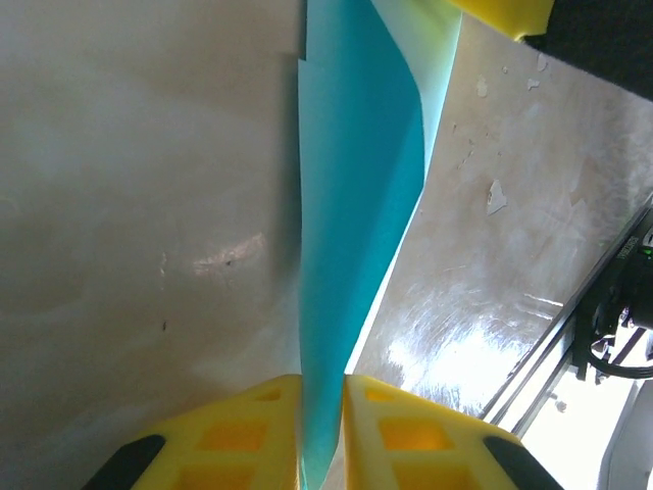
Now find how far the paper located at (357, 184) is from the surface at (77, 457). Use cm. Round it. 7 cm
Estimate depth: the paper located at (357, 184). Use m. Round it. 0.09 m
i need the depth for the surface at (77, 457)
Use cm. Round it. 7 cm
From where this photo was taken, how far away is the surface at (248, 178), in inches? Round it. 3 in
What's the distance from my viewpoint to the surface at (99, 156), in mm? 60 mm
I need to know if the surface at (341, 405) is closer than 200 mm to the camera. yes
